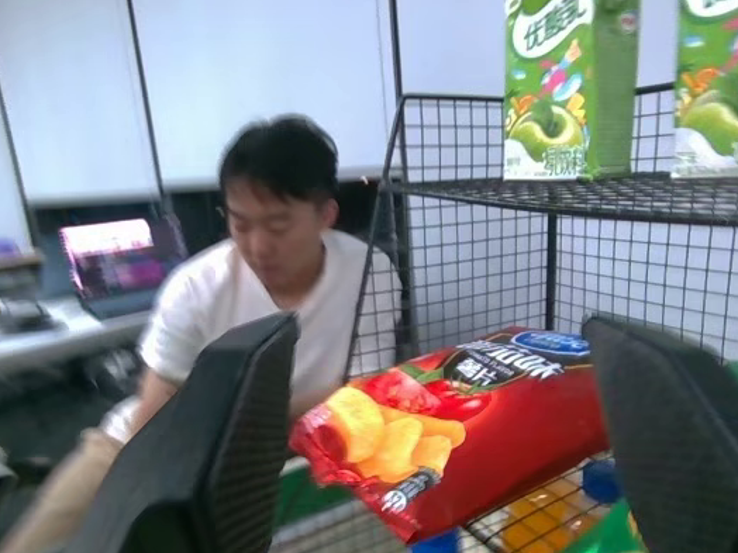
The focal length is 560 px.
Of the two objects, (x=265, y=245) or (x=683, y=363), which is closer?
(x=683, y=363)

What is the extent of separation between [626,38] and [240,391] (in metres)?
0.299

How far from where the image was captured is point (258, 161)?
81.5 cm

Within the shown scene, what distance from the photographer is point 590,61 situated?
0.277m

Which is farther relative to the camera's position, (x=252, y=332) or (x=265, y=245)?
(x=265, y=245)

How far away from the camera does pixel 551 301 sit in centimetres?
40.4

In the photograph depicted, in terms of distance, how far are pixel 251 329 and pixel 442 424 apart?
0.180 m

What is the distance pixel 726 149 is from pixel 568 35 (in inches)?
4.12

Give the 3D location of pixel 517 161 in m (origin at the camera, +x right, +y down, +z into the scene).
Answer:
(0.089, -0.068, 0.328)

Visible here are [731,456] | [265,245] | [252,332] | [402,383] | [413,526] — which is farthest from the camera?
[265,245]

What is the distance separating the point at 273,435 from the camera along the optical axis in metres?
0.079

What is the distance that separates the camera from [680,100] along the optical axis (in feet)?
0.806

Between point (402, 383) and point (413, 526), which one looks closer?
point (413, 526)

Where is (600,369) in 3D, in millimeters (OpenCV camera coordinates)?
(39, 16, 91)

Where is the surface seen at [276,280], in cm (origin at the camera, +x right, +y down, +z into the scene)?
(-15.1, 0.7, 92.6)

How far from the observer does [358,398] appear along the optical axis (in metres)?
0.293

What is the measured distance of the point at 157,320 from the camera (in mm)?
954

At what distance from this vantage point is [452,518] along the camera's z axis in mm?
204

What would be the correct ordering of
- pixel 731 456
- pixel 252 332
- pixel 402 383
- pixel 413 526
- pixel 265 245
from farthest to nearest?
pixel 265 245
pixel 402 383
pixel 413 526
pixel 252 332
pixel 731 456

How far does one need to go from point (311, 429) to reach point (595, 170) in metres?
0.197

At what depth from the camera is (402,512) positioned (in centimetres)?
20.9

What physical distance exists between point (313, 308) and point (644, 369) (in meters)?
0.897
